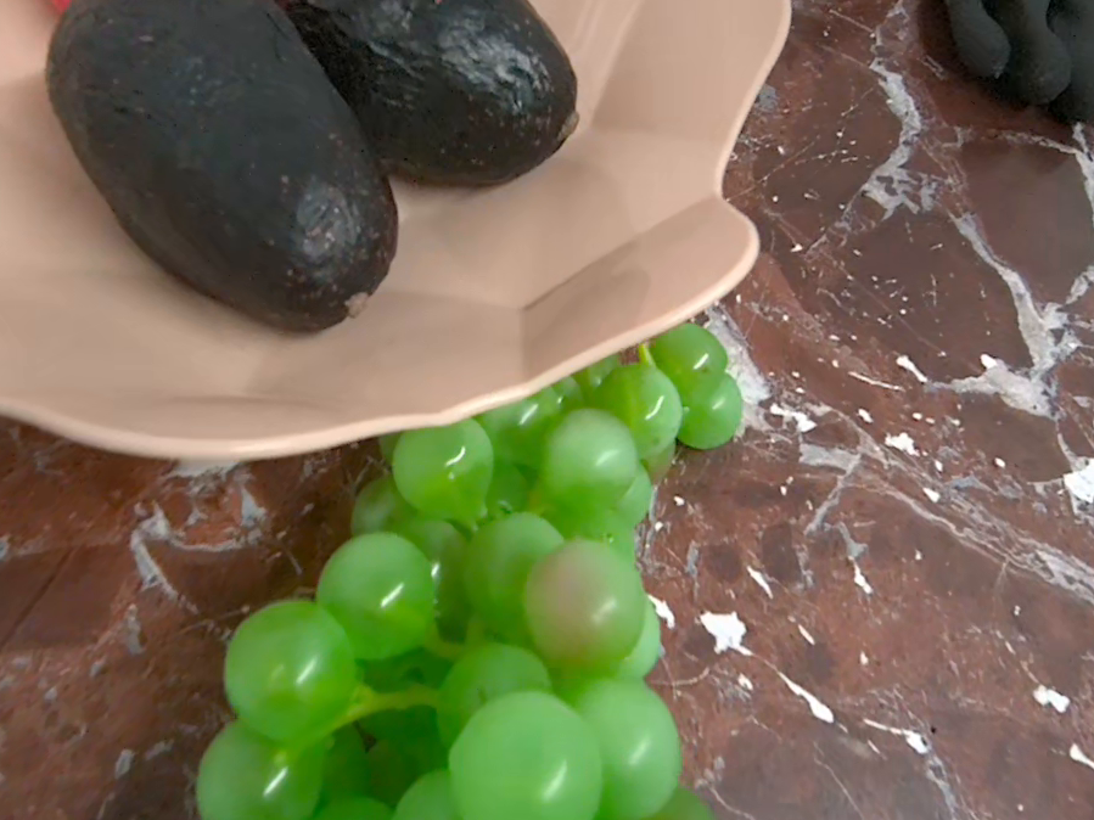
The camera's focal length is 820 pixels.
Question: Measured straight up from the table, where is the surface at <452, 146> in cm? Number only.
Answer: 3.3

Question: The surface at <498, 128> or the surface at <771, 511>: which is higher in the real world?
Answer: surface at <498, 128>

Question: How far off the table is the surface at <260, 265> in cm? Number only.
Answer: 4.0

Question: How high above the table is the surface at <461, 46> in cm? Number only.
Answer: 5.3

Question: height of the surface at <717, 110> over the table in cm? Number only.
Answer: 5.3

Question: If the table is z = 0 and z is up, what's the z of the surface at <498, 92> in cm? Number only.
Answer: 4.6

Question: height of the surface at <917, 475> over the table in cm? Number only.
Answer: 0.0

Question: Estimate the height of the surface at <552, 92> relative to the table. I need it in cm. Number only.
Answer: 4.6

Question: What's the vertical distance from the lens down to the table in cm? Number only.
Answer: 16.9

